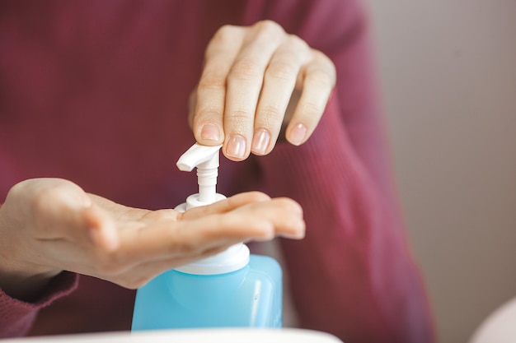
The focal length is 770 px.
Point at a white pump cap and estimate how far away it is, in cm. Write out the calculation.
Position in the image: (208, 197)
Edge pixels: (195, 143), (222, 273)
Apparent span = √((222 − 195)² + (273 − 143)²) = 133 px
Actual span ≈ 7.2 cm
Depth = focal length × actual span / apparent span = 770 × 7.2 / 133 = 41.7 cm
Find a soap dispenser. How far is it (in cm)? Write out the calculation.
Position in the image: (211, 276)
Edge pixels: (209, 146), (213, 326)
Apparent span = √((213 − 209)² + (326 − 146)²) = 180 px
Actual span ≈ 9.9 cm
Depth = focal length × actual span / apparent span = 770 × 9.9 / 180 = 42.4 cm
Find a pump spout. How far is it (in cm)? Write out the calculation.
Position in the image: (203, 169)
Edge pixels: (196, 143), (211, 202)
Apparent span = √((211 − 196)² + (202 − 143)²) = 61 px
Actual span ≈ 3.3 cm
Depth = focal length × actual span / apparent span = 770 × 3.3 / 61 = 41.7 cm
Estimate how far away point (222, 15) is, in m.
0.622
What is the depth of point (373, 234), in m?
0.567
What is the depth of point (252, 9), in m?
0.615
